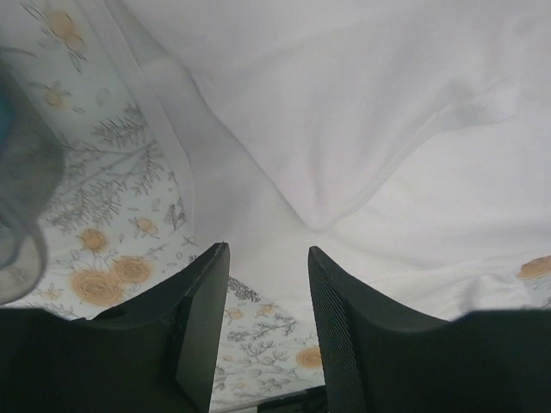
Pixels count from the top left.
**Depth check: is point column 256, row 340 in front of point column 179, row 135 from the camera's point of view? Return a boolean.**
False

**Depth check: is point column 31, row 178 in front of point column 62, row 296 from the camera's point of view? Return a boolean.**
True

**Depth check: is point column 154, row 164 in front of point column 148, row 255 from the camera's point of view? Return a boolean.**
True

**Give me the direct distance from point column 154, row 164 to point column 179, row 135. Answer in a sentence.**
The direct distance between point column 154, row 164 and point column 179, row 135 works out to 28 mm.

